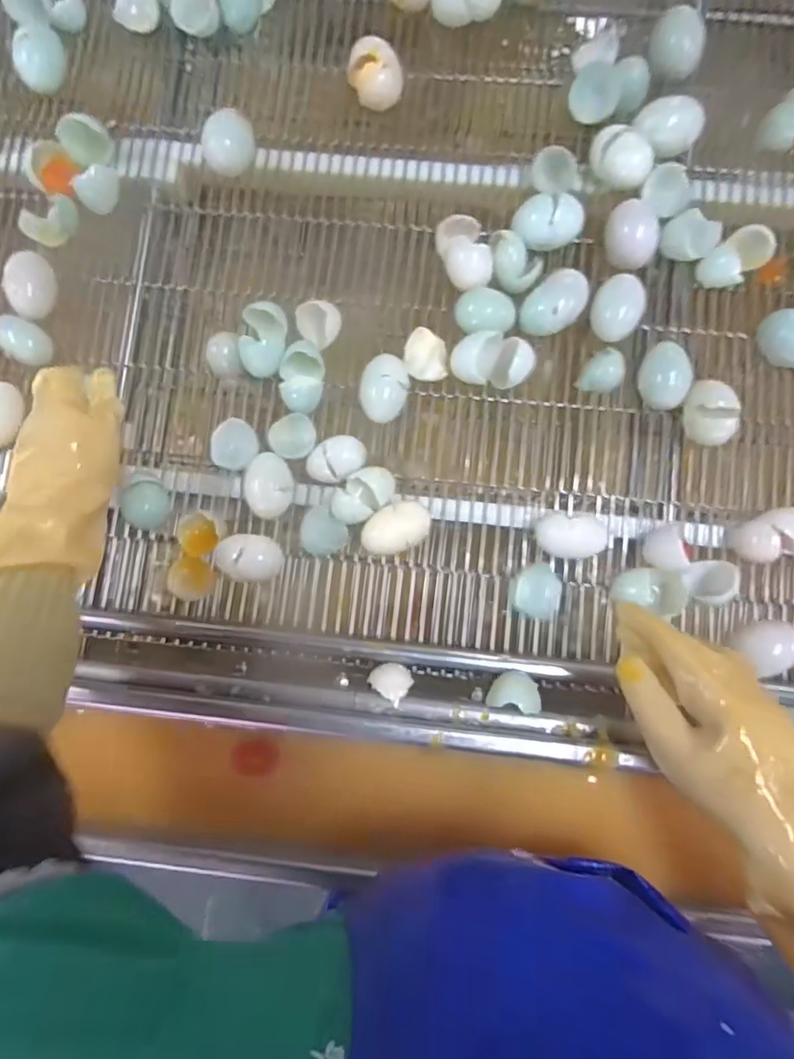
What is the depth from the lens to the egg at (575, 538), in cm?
48.9
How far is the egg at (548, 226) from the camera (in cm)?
51.7
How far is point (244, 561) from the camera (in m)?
0.476
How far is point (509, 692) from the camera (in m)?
0.446
